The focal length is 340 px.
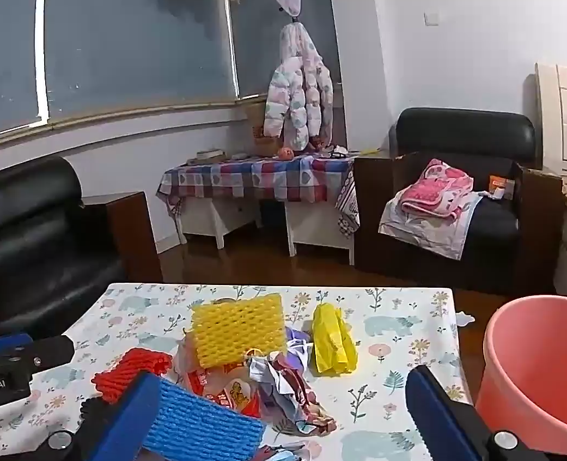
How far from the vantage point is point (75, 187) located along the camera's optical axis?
1.426 meters

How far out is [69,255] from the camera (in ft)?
4.018

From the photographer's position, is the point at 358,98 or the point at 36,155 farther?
the point at 358,98

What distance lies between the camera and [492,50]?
147.3cm

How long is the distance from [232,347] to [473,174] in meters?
1.602

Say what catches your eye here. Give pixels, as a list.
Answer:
- blue foam net (200, 437)

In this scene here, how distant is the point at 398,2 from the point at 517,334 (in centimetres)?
213.9

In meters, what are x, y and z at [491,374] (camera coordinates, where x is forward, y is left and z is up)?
(0.219, -0.173, -0.111)

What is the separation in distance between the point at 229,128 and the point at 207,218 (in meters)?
0.905

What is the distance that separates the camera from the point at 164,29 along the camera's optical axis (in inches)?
76.19

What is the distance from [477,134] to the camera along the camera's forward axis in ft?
4.972

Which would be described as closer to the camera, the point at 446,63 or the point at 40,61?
the point at 40,61

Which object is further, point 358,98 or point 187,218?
point 187,218

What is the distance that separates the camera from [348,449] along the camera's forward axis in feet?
0.686

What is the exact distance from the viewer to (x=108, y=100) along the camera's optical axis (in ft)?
5.579

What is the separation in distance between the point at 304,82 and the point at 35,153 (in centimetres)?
150.0

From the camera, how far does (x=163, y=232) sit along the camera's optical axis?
219.7 centimetres

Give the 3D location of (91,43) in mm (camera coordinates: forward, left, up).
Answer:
(1520, 1104, 1147)
